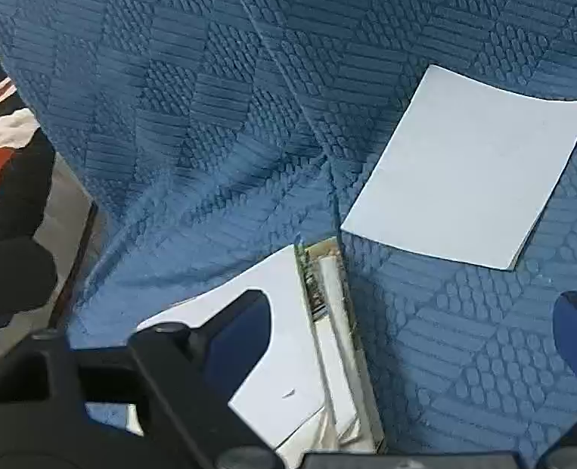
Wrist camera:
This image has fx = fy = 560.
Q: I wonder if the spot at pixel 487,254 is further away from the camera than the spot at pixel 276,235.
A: no
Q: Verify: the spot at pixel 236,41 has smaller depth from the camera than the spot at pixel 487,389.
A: no
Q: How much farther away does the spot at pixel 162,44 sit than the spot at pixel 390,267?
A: 11.2 cm
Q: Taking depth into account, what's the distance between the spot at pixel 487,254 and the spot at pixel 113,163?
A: 48.8 cm
